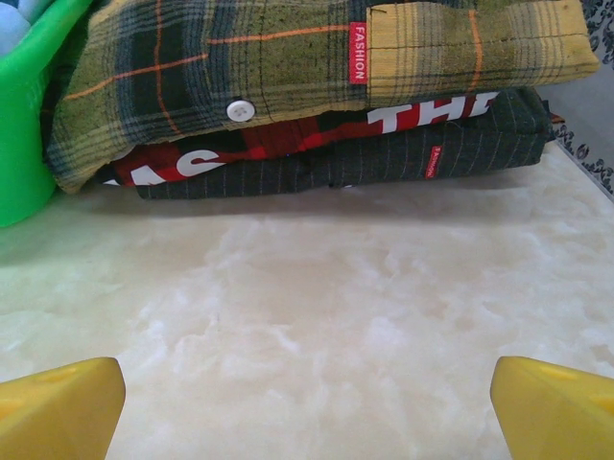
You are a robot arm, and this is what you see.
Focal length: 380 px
Operator: Does the white button at (x=242, y=110) lie on the left-hand or right-hand side of the gripper?
(a) left
(b) right
Robot: (a)
Operator: Does the plaid shirt at (x=163, y=66) lie on the left-hand or right-hand side of the gripper?
(a) left
(b) right
Robot: (a)
Operator: Tell me how far into the scene the white button at (x=242, y=110) sits, measured from the camera.
(a) 33 centimetres
(b) 17 centimetres
Robot: (b)
Operator: Looking down the gripper's axis, how far ahead of the tips is the plaid shirt at (x=163, y=66)?
(a) 7 centimetres
(b) 12 centimetres
Robot: (b)
Operator: wrist camera: gripper needs up or down to point at the plaid shirt at (x=163, y=66)?
(a) up
(b) down
Robot: (a)
Operator: In camera terms, does the TCP go up or down to point at the white button at (x=242, y=110)?
(a) up
(b) down
Robot: (a)
